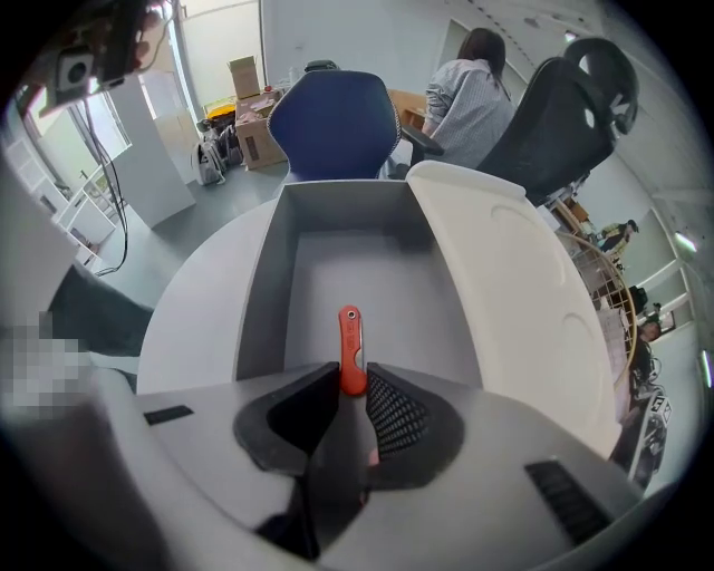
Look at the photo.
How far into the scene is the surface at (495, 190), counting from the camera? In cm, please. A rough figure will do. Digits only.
11
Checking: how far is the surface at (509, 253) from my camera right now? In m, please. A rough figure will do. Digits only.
0.09
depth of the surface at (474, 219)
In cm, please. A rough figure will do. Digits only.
10
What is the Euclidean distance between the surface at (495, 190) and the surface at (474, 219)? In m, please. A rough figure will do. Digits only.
0.06
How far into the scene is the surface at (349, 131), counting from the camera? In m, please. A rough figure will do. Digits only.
0.44
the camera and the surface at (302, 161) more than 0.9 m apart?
no
